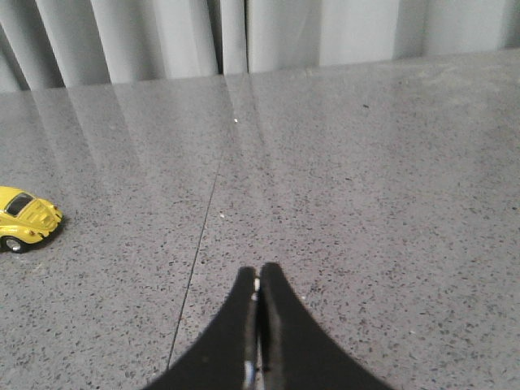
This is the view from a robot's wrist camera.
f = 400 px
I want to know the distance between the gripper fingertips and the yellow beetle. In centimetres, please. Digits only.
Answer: 26.9
